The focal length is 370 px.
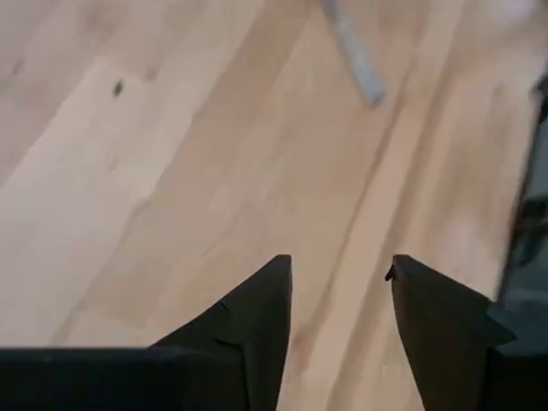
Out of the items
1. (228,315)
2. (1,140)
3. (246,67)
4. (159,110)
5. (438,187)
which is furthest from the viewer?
(438,187)

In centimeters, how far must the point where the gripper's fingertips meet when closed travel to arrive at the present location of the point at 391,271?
32.2

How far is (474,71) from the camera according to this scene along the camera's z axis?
0.506 metres

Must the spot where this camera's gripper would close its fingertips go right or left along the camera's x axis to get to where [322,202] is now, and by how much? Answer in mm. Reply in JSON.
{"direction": "right", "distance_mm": 31}

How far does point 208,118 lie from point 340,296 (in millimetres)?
222

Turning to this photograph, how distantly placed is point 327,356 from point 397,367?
90mm

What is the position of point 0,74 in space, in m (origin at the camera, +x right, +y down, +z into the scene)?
(-0.212, -0.102, 0.311)

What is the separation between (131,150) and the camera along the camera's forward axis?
1.100ft

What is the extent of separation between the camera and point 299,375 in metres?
0.353

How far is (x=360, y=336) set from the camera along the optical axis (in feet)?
1.252

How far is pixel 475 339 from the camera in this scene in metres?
0.059

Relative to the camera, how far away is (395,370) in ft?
1.279

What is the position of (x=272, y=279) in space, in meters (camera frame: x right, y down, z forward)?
(0.000, 0.017, 0.086)

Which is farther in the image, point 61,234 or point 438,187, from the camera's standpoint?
point 438,187

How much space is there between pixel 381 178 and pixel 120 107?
277 mm

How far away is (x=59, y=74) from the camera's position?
0.326 metres

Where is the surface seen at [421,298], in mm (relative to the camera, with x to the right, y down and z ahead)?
(33, 21, 80)

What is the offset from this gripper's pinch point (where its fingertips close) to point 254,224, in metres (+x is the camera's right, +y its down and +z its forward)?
(-0.040, -0.002, 0.254)

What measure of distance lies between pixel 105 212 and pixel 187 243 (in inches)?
2.79

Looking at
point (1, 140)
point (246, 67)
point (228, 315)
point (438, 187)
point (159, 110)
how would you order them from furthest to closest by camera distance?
point (438, 187), point (246, 67), point (159, 110), point (1, 140), point (228, 315)

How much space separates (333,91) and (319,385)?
0.313 m

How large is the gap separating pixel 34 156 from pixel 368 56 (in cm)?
35.9

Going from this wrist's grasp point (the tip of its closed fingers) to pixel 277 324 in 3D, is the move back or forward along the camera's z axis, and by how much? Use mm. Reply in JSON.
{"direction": "back", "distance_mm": 26}

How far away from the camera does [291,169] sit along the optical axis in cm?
38.4

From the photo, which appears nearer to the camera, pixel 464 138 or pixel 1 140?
pixel 1 140

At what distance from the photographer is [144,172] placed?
1.102 feet

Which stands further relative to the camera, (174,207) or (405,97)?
(405,97)
